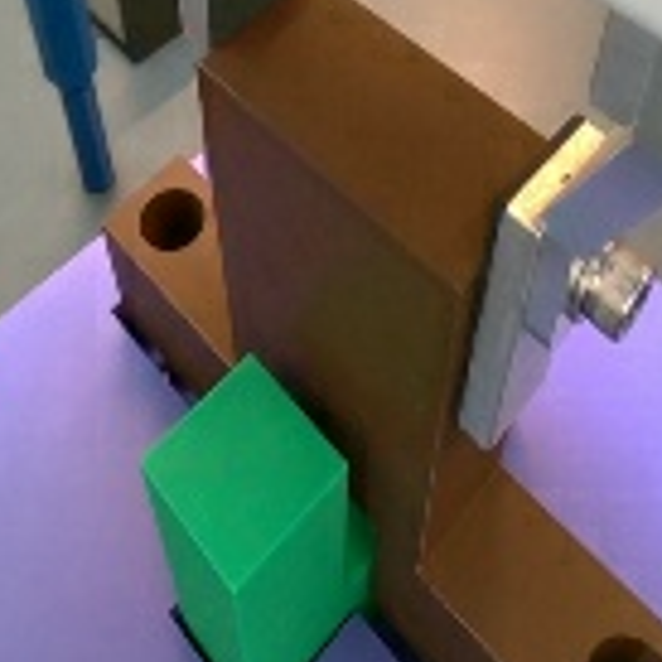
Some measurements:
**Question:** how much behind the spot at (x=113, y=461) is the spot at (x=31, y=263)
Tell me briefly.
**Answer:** Measured from the camera, the spot at (x=31, y=263) sits behind the spot at (x=113, y=461) by 11cm.

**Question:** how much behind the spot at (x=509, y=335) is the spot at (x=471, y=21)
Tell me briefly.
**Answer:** Measured from the camera, the spot at (x=471, y=21) sits behind the spot at (x=509, y=335) by 29cm.

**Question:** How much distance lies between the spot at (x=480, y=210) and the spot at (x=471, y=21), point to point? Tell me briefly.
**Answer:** The vector from the spot at (x=480, y=210) to the spot at (x=471, y=21) has a length of 31cm.

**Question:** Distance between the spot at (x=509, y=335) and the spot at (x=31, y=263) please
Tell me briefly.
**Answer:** The real-world distance between the spot at (x=509, y=335) and the spot at (x=31, y=263) is approximately 26cm.

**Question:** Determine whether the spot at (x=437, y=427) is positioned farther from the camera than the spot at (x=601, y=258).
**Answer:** Yes

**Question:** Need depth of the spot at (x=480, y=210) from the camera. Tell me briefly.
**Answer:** Along the camera's viewing axis, the spot at (x=480, y=210) is 13cm out.

